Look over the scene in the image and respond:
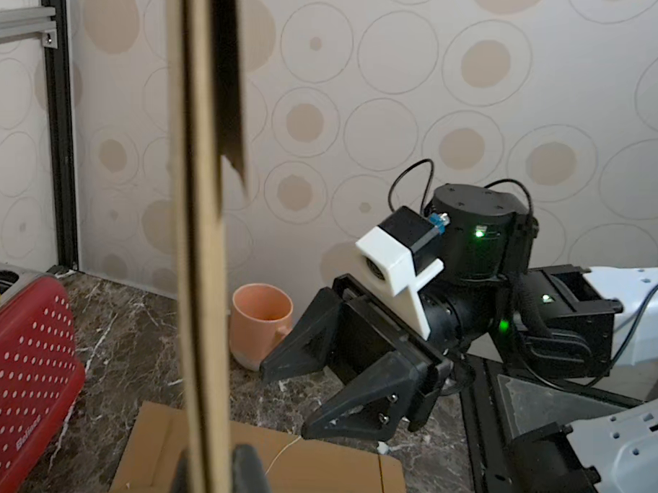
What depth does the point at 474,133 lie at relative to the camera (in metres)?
0.73

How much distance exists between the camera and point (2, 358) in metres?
0.44

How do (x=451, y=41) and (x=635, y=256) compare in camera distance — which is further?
(x=635, y=256)

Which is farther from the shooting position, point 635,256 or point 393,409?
point 635,256

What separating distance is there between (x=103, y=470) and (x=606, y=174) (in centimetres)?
73.2

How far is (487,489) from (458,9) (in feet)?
1.82

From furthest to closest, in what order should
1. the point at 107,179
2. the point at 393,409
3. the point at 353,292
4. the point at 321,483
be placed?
the point at 107,179 → the point at 321,483 → the point at 353,292 → the point at 393,409

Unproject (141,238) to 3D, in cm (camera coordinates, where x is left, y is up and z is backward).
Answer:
(35.9, 1.1, -87.4)

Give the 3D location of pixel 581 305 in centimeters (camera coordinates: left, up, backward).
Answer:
(-18.9, -4.1, -44.4)

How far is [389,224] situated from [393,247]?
19 millimetres

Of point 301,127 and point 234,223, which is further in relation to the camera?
point 234,223

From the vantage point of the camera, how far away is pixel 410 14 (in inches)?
26.36

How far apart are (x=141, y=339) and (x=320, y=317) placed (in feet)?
1.55

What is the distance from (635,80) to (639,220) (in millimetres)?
179

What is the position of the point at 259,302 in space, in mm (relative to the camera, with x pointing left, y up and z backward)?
(112, -80, -751)

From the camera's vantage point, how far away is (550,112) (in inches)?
27.92

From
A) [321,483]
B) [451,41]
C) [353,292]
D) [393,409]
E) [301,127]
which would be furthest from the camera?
[301,127]

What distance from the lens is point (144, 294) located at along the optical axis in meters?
0.83

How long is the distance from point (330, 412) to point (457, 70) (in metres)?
0.51

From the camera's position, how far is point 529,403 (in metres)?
0.81

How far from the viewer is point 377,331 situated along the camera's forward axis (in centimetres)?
36.7

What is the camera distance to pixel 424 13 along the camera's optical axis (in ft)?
2.19

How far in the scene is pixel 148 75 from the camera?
0.74 metres
